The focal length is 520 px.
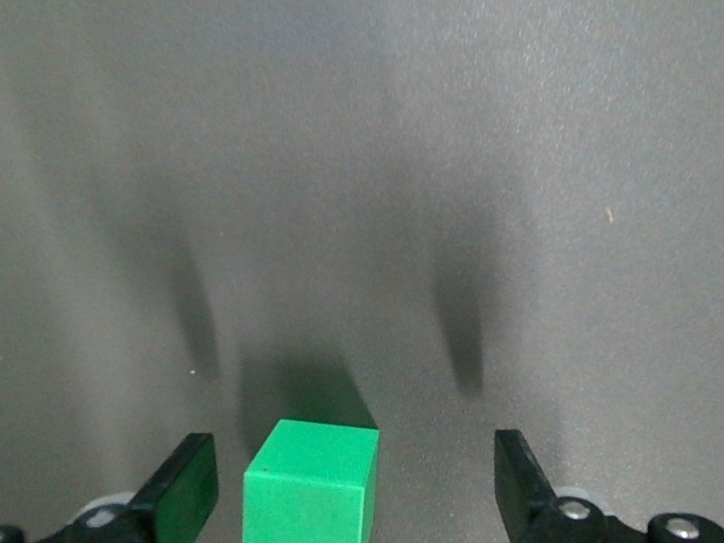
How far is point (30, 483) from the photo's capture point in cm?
19.6

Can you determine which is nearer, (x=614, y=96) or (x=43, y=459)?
(x=614, y=96)

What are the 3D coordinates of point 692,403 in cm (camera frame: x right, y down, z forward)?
(10.5, 4.2, 15.7)

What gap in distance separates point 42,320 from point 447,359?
14.0 cm

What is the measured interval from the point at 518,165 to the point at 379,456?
10.6 cm

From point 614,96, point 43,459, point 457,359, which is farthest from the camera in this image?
point 43,459

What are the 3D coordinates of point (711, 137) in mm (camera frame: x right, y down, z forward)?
(101, -39, 144)

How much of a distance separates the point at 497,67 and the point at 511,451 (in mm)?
108

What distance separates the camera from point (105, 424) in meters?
0.188

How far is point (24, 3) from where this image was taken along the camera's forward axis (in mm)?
166

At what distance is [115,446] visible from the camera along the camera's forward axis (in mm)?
189

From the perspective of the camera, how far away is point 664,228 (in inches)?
5.91

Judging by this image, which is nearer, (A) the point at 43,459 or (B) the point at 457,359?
(B) the point at 457,359

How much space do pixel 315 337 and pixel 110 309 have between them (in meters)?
0.071

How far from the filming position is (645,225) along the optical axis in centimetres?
15.1

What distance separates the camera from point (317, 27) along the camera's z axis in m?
0.155

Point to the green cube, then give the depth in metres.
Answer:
(309, 503), 0.146 metres

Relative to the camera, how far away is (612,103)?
14.6 centimetres
